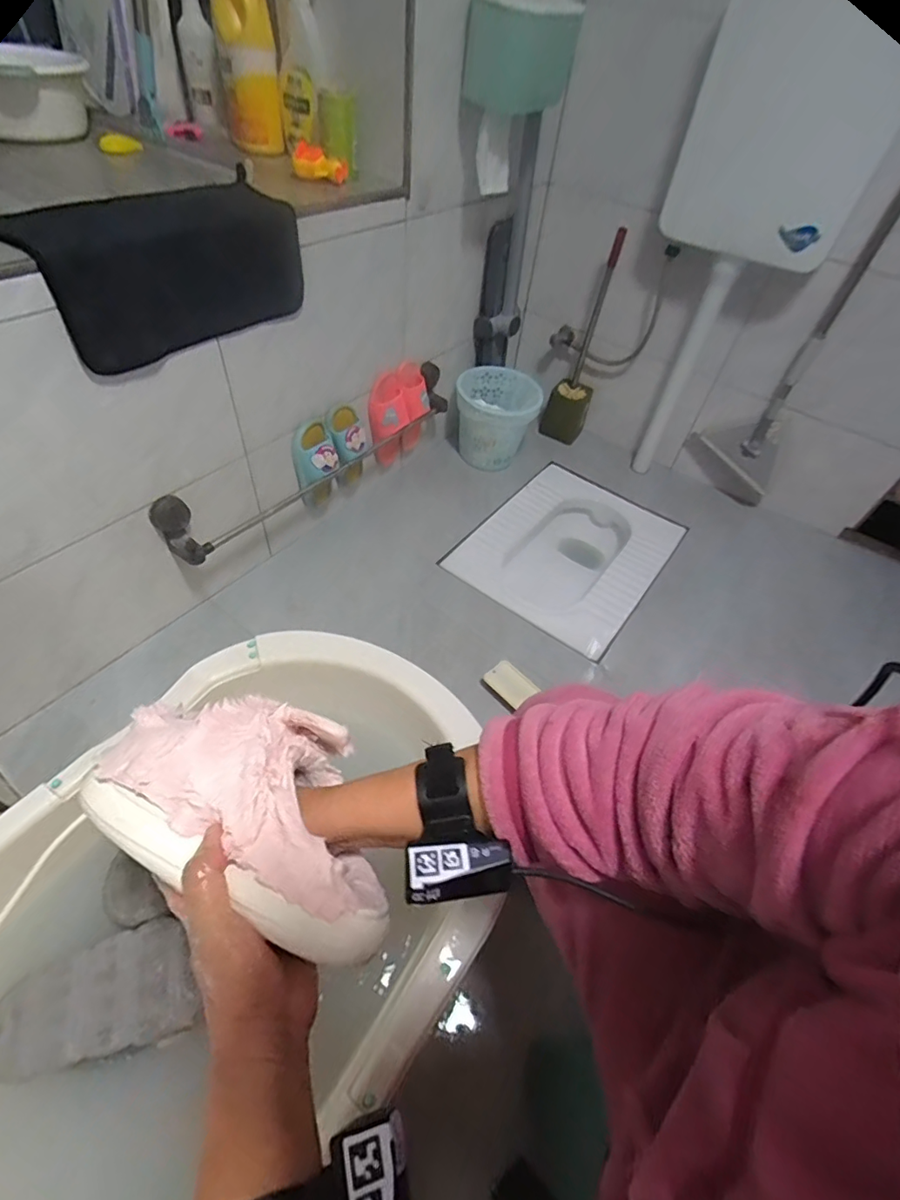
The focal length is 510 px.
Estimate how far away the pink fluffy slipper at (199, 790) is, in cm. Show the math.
Edges: (88, 776), (386, 934)
True size across the view ≈ 24.6 cm
Apparent size = √((386 - 88)² + (934 - 776)²) = 337 px
Distance from the camera = focal length · true size / apparent size = 510 · 24.6 / 337 = 37.2 cm
